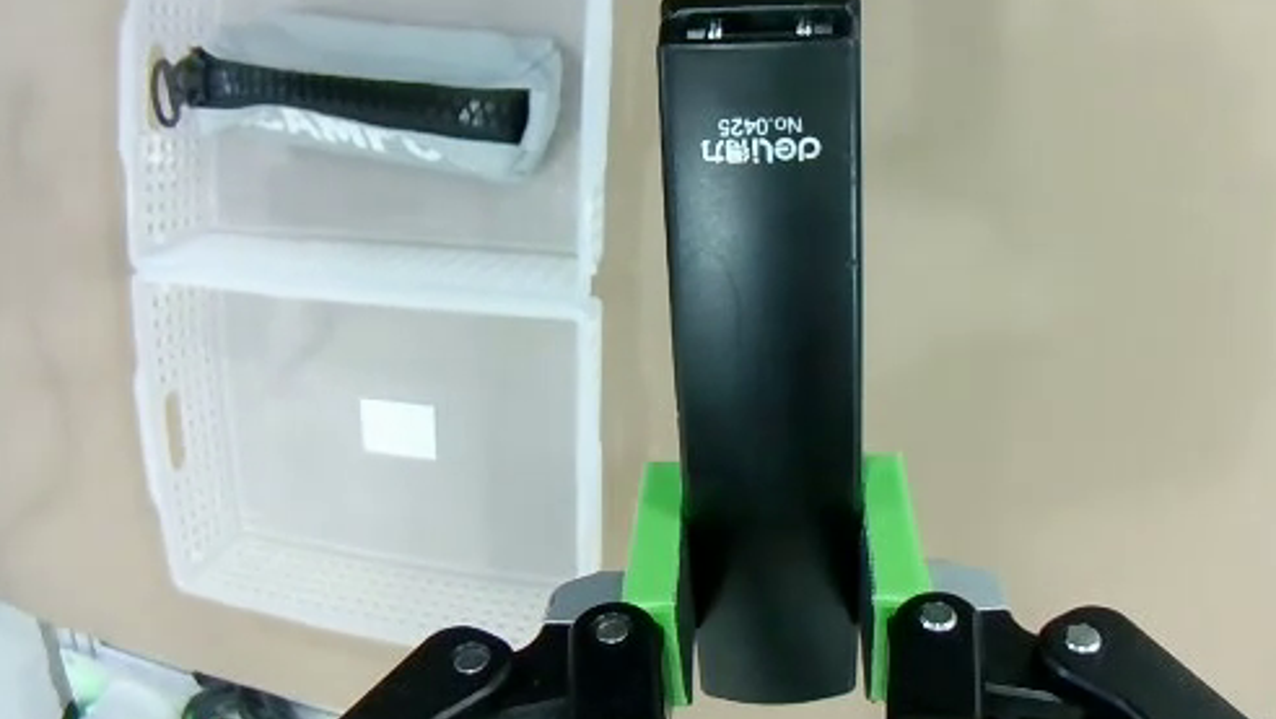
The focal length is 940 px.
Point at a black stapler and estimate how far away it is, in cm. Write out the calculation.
Location: (758, 393)
Endpoints: (671, 346), (861, 343)
Size in the image = √((861 - 671)² + (346 - 343)²) = 190 px
Actual size ≈ 2.4 cm
Distance from the camera = focal length · actual size / size in the image = 940 · 2.4 / 190 = 11.9 cm
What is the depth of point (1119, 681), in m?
0.092
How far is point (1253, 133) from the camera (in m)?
0.494
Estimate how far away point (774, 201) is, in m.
0.116
